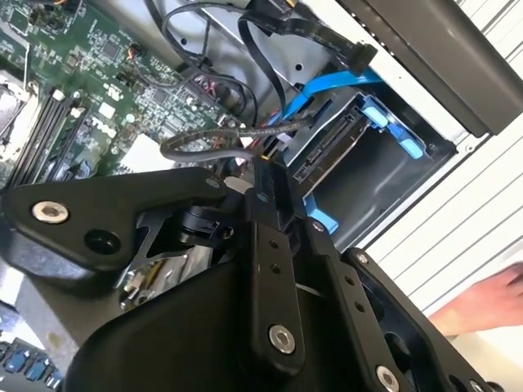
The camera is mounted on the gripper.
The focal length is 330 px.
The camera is 12.8 inches above the table.
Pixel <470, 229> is 0.0 inches above the table.
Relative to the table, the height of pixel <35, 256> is 10.8 inches.
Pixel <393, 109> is 5.4 inches above the table.
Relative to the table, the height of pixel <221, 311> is 10.8 inches.
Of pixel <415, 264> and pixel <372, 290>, pixel <415, 264> is lower.
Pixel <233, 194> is 8.7 inches above the table.
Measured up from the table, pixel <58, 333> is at 11.2 inches.
